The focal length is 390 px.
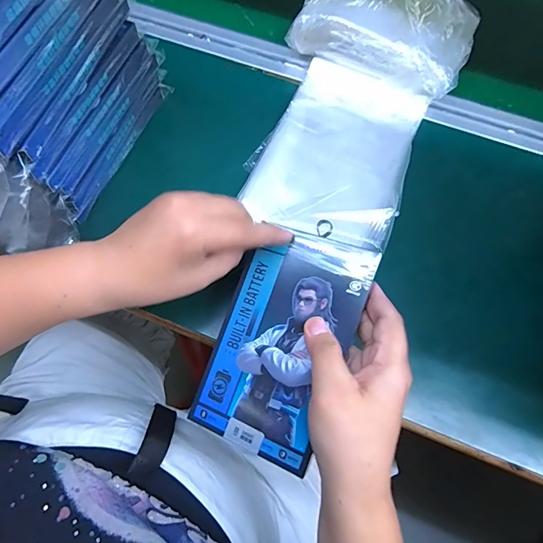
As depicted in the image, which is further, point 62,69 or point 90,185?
point 90,185

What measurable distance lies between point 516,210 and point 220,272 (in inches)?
11.63

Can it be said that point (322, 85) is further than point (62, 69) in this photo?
Yes

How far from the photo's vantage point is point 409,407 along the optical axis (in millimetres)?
318

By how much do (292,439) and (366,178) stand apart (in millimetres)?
237

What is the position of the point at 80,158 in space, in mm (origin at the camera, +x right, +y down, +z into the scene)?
(-164, -97, 327)

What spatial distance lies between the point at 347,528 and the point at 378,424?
67mm

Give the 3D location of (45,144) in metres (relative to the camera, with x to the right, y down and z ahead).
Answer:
(-0.171, -0.096, 0.286)

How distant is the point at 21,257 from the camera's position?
0.260 metres

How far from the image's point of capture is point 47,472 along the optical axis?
0.632 ft

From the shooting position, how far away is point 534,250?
1.222 feet

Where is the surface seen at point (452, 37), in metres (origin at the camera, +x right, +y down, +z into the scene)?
(0.183, -0.238, 0.416)

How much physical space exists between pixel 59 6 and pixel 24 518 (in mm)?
310

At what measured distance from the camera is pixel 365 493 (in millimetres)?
233

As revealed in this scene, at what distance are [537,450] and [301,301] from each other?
0.722 ft

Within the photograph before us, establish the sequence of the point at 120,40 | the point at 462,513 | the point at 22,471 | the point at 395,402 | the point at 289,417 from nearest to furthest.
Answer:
the point at 22,471
the point at 395,402
the point at 289,417
the point at 120,40
the point at 462,513

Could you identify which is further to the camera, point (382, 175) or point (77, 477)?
point (382, 175)

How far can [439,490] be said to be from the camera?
3.286 ft

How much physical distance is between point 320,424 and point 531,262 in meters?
0.262

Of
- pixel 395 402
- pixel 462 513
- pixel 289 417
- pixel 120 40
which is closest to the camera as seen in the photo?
pixel 395 402

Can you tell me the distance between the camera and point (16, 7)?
0.227m

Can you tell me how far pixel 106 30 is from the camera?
31.3cm

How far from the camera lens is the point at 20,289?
246 mm
